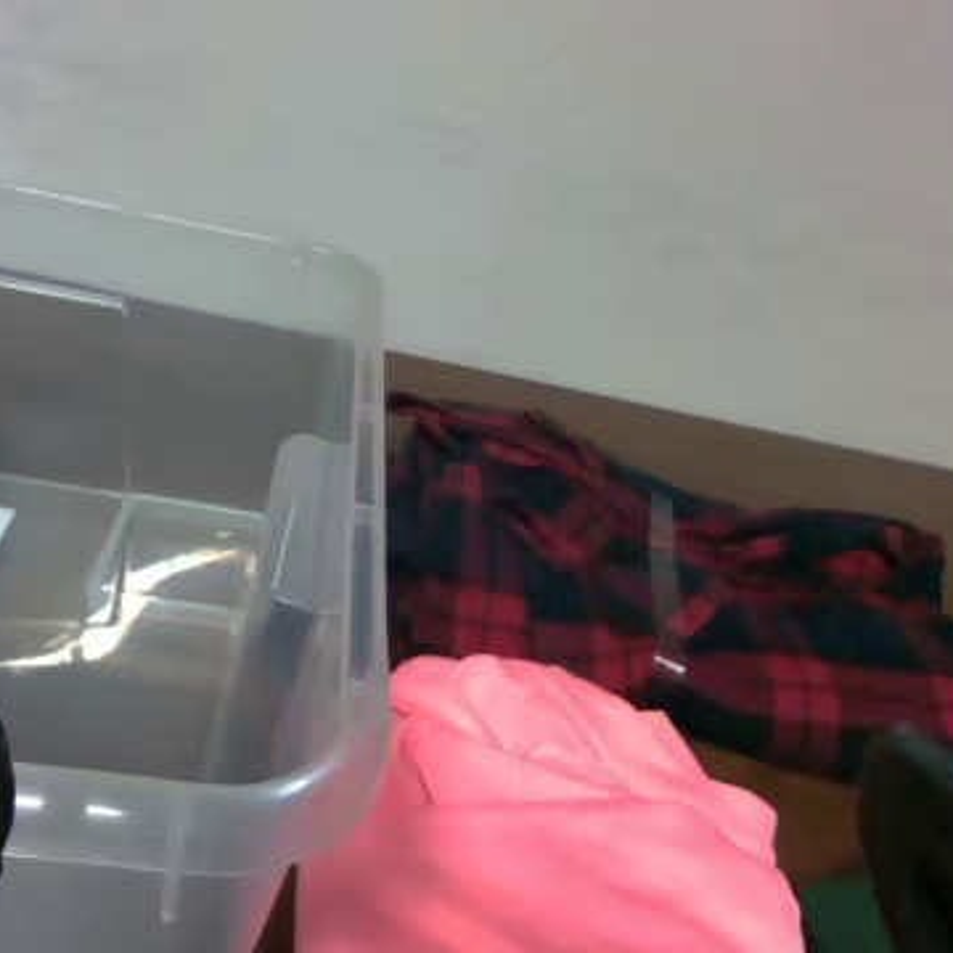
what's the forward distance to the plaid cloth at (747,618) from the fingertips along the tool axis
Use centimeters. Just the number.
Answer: 23.6
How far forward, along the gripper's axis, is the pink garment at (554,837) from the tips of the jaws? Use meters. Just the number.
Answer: 0.109
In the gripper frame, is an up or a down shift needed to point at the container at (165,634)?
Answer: down
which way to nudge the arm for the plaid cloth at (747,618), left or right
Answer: right
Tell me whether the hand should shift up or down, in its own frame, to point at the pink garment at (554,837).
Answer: down
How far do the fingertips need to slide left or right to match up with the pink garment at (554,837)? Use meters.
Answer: right by 0.035
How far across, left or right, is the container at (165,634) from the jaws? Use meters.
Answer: left by 0.104
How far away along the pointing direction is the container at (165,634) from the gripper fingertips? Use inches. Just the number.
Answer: 8.0
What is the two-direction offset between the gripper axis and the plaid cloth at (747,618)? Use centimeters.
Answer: right by 13.3, down by 13.7
